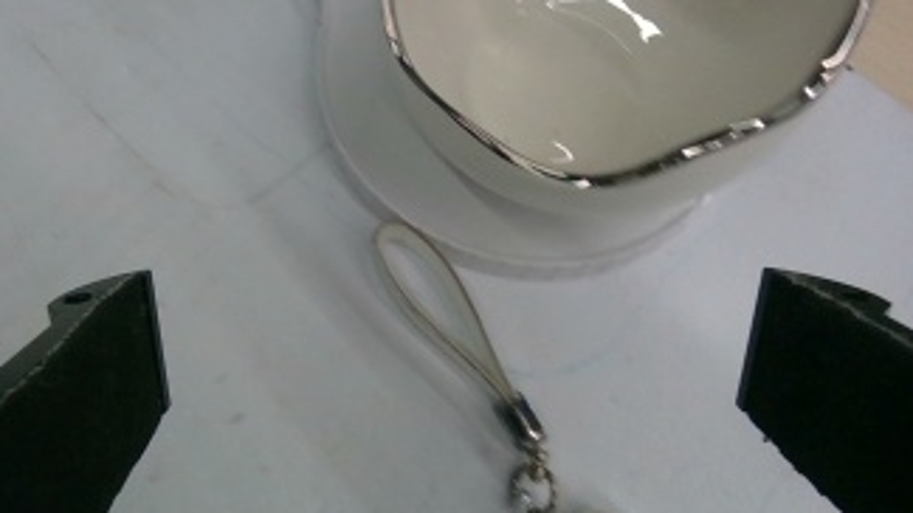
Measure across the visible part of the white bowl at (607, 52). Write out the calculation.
True size ~ 10.4 cm
Opposite edges: (404, 85), (827, 85)
Size in the image = 827 - 404 = 423 px
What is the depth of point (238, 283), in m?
0.222
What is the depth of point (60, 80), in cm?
24.5
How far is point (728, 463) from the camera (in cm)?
20.9
